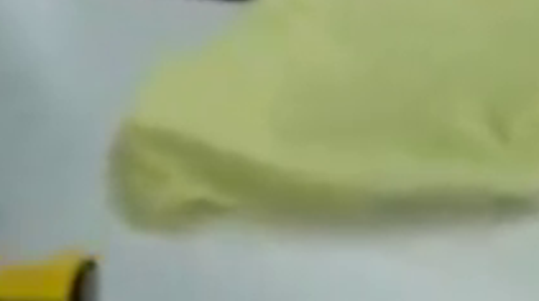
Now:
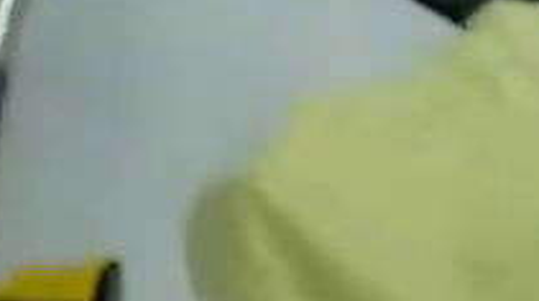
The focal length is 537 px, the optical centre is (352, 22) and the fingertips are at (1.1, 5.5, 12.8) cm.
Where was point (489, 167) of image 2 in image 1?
[295, 69]
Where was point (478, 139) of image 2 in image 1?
[284, 56]
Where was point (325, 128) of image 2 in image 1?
[171, 80]
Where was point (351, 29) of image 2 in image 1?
[174, 32]
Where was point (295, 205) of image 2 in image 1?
[167, 124]
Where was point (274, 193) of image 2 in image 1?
[148, 121]
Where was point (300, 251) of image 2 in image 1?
[182, 149]
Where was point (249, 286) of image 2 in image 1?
[157, 188]
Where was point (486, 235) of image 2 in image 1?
[312, 107]
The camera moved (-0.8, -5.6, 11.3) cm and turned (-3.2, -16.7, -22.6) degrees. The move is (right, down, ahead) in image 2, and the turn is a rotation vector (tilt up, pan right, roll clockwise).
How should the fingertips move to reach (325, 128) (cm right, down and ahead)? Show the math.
Same point in image 1: (171, 80)
Lens distortion: small
Corrected for the turn = (171, 80) rotated by (3.2, 16.7, 22.6) degrees = (328, 8)
Disparity in y = 8 − 128 = -120 px
Pixels from centre = 8 − 22 = -14 px
Depth = (focal length × move down − pixels from centre × move ahead) ÷ disparity = (537 × (-5.6) − (-14) × 11.3) ÷ (-120) = (-3007.2 − (-158.2)) ÷ (-120) = -2849 ÷ (-120) = 23.7 cm
Right of the camera = (x − centre x) × depth ÷ focal length = (325 − 352) × 23.7 ÷ 537 = -1.2 cm
Down from the camera = (y − centre y) × depth ÷ focal length = (128 − 22) × 23.7 ÷ 537 = 4.7 cm
From the fingertips = (right, down, depth) − fingertips = (-1.2, 4.7, 23.7) − (1.1, 5.5, 12.8) = (-2.3, -0.8, 10.9) cm
Between the fingers? no
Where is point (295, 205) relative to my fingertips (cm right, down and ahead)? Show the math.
Same point in image 1: (167, 124)
Lens distortion: significant, but it mostly cancels in the depth
Corrected for the turn = (167, 124) rotated by (3.2, 16.7, 22.6) degrees = (310, 44)
Disparity in y = 44 − 205 = -161 px
Pixels from centre = 44 − 22 = 22 px
Depth = (focal length × move down − pixels from centre × move ahead) ÷ disparity = (537 × (-5.6) − 22 × 11.3) ÷ (-161) = (-3007.2 − 248.6) ÷ (-161) = -3255.8 ÷ (-161) = 20.2 cm
Right of the camera ≈ -2.3 cm
Down from the camera ≈ 7.2 cm
From the fingertips = (right, down, depth) − fingertips = (-2.3, 7.2, 20.2) − (1.1, 5.5, 12.8) = (-3.4, 1.7, 7.4) cm
Between the fingers? no
